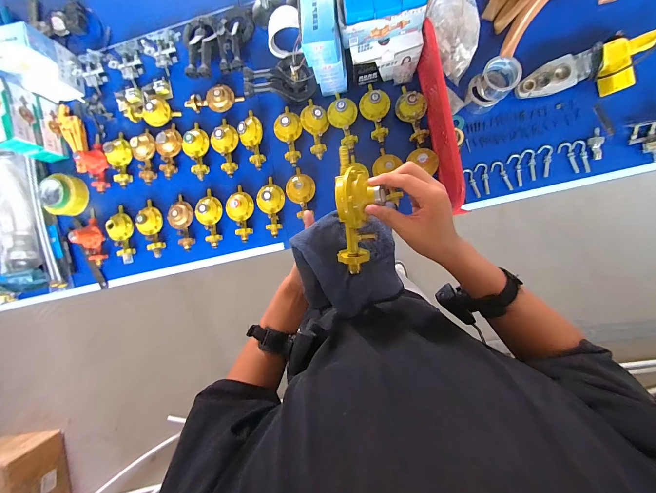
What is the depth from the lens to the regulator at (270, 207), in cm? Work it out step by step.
Edge pixels: (270, 177), (275, 237)
Physical size across the view ≈ 17.7 cm
Size in pixels = √((275 − 270)² + (237 − 177)²) = 60 px
Focal length ≈ 280 px
Depth = focal length × physical size / size in pixels = 280 × 17.7 / 60 = 82.6 cm
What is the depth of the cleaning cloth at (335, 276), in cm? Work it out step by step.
Edge pixels: (331, 212), (361, 312)
Physical size across the view ≈ 16.1 cm
Size in pixels = √((361 − 331)² + (312 − 212)²) = 104 px
Depth = focal length × physical size / size in pixels = 280 × 16.1 / 104 = 43.3 cm
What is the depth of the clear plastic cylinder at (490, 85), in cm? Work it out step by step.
Edge pixels: (516, 59), (467, 111)
Physical size across the view ≈ 18.5 cm
Size in pixels = √((516 − 467)² + (111 − 59)²) = 71 px
Depth = focal length × physical size / size in pixels = 280 × 18.5 / 71 = 73.0 cm
